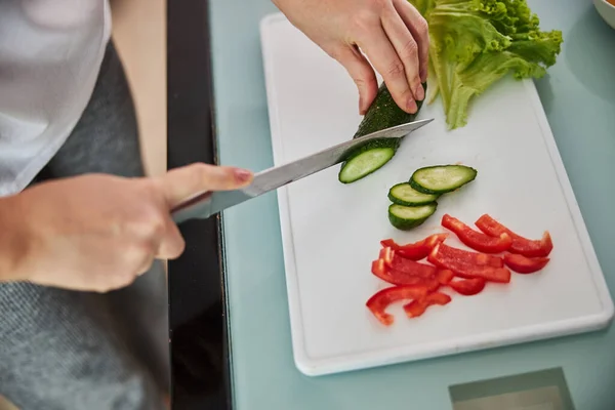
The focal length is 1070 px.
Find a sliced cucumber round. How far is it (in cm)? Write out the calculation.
Position in the image: (442, 178)
Endpoints: (409, 182), (476, 173)
Apparent size = √((476 − 409)² + (182 − 173)²) = 68 px
Actual size ≈ 5.4 cm
Distance from the camera = focal length × actual size / apparent size = 1070 × 5.4 / 68 = 85.0 cm
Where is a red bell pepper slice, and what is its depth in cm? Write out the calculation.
Position in the image: (468, 268)
Endpoints: (427, 256), (509, 279)
Apparent size = √((509 − 427)² + (279 − 256)²) = 85 px
Actual size ≈ 6.4 cm
Distance from the camera = focal length × actual size / apparent size = 1070 × 6.4 / 85 = 80.6 cm
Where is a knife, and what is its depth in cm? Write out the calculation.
Position in the image: (282, 175)
Endpoints: (173, 218), (432, 118)
Apparent size = √((432 − 173)² + (218 − 118)²) = 278 px
Actual size ≈ 21.0 cm
Distance from the camera = focal length × actual size / apparent size = 1070 × 21.0 / 278 = 80.8 cm
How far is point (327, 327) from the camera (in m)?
0.813
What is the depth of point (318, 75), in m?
0.960
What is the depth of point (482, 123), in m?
0.898
